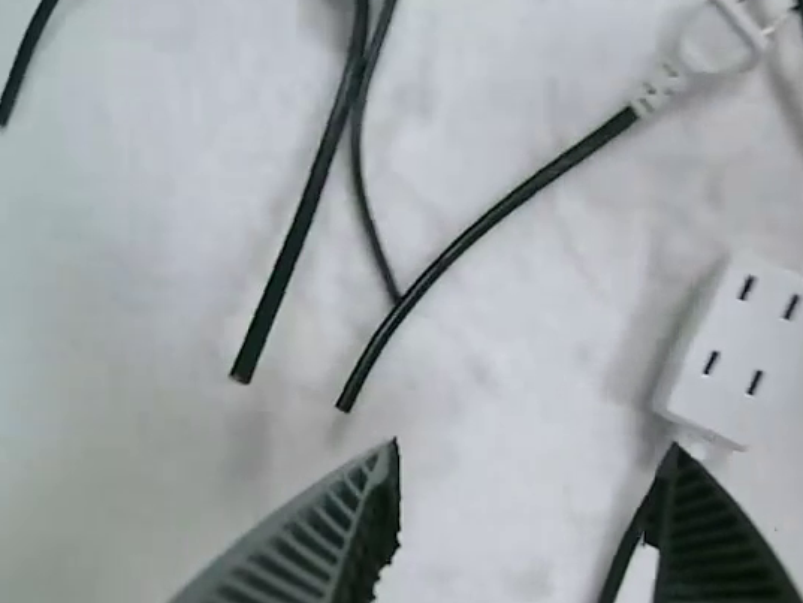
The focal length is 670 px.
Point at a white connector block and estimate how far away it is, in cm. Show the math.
Pixel: (733, 368)
Opposite edges: (706, 439), (774, 267)
Apparent size = √((774 − 706)² + (439 − 267)²) = 185 px
Real size ≈ 5.0 cm
Distance = focal length × real size / apparent size = 670 × 5.0 / 185 = 18.1 cm
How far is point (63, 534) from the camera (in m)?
0.232
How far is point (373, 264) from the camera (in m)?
0.216
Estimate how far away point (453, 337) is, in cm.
21.1
